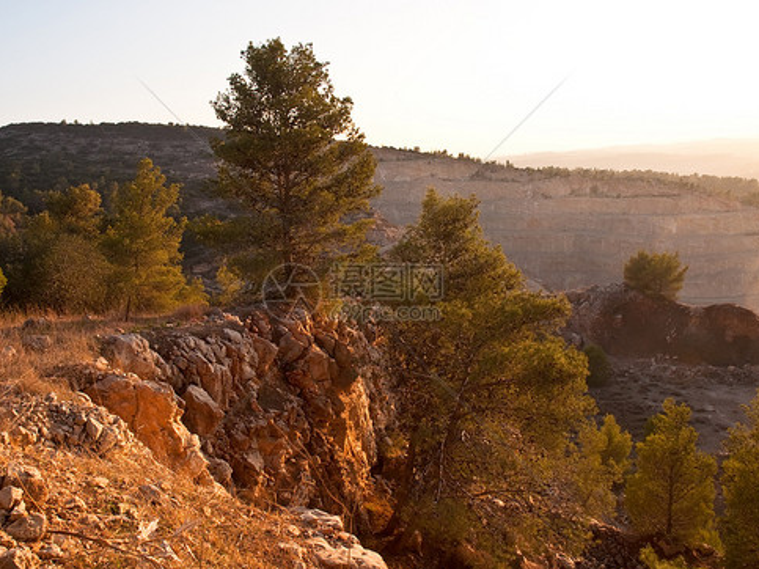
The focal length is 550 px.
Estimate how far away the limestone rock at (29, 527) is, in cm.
376.0
